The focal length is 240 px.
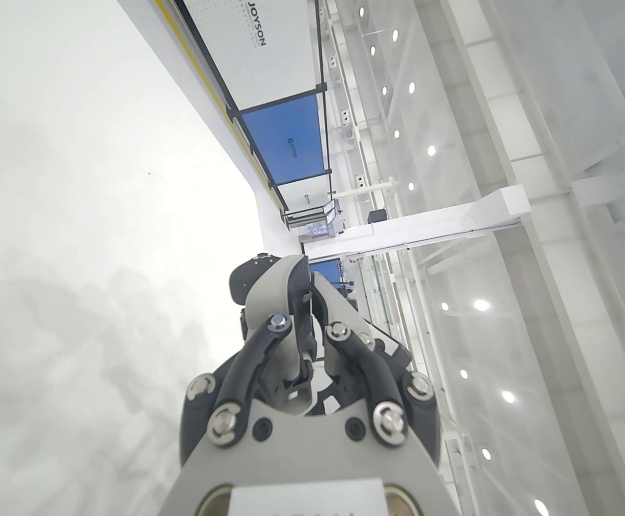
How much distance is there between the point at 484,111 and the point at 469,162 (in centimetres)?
75.7

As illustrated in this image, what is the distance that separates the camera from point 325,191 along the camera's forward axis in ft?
11.33

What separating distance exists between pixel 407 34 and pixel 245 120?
14.151 feet

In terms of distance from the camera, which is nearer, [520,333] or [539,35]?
[539,35]

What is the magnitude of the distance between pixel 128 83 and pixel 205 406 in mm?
387

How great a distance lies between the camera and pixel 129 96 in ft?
0.86

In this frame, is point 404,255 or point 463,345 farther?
point 404,255

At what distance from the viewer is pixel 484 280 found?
12.124 ft

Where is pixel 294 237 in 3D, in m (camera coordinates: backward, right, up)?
(-4.245, -0.307, 0.679)

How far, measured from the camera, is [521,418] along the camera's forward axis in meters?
3.23

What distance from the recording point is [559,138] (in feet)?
7.89

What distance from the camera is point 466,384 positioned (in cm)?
433.4

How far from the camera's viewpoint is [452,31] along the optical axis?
3144 millimetres

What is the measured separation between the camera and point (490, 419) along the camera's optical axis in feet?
12.54

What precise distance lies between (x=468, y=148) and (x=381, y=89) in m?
2.99

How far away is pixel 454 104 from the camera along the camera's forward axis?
3675 millimetres

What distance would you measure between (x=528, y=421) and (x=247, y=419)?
493.1 cm

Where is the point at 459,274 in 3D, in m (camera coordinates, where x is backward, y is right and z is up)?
(-4.272, 2.905, -0.035)

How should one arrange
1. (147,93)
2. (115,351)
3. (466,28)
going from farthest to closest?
(466,28) > (147,93) > (115,351)

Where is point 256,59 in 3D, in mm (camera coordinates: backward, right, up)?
(-1790, -443, 1755)

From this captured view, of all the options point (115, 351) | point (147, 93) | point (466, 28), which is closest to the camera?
point (115, 351)

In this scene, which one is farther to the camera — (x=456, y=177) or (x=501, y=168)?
(x=456, y=177)

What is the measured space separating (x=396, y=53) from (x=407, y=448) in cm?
677.0
